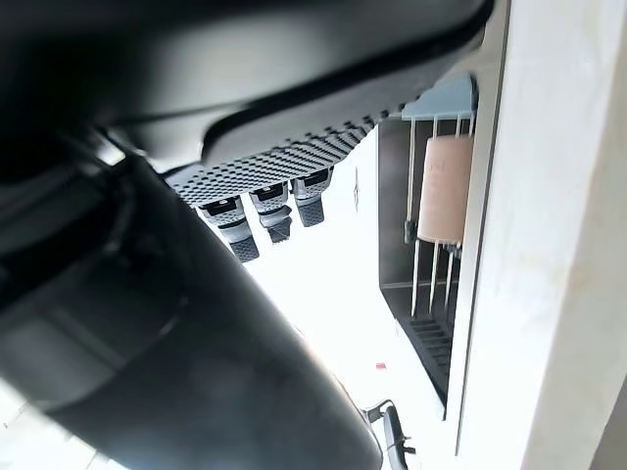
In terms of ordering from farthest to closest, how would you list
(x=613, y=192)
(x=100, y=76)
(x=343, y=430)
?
1. (x=613, y=192)
2. (x=343, y=430)
3. (x=100, y=76)

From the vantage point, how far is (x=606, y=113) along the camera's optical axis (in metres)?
0.12

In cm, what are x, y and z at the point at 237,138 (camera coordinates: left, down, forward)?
(1.9, -2.7, 7.4)

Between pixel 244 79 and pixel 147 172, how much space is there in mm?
28

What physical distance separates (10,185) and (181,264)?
29mm

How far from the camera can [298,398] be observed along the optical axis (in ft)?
0.24

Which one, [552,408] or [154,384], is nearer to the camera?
[154,384]

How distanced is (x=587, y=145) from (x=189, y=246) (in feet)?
0.58

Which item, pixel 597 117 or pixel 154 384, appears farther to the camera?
pixel 597 117

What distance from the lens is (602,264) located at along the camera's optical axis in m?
0.14

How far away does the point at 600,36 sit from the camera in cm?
12.2

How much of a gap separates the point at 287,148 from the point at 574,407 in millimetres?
206

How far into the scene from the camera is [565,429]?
0.544 ft

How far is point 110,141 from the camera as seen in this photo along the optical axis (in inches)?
2.38

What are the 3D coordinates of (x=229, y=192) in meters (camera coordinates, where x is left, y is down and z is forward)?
(0.031, -0.020, 0.110)

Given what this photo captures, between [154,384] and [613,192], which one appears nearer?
[154,384]

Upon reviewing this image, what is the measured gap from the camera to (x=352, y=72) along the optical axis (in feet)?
0.21

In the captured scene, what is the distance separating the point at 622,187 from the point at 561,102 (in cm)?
5.5

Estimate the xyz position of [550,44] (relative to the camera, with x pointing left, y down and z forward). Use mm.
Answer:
(-126, -107, 155)

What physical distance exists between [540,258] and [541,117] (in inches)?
3.19

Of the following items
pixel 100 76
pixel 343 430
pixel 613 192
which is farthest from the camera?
pixel 613 192

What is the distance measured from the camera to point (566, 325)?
15.4cm

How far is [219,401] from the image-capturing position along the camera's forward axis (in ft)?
0.21
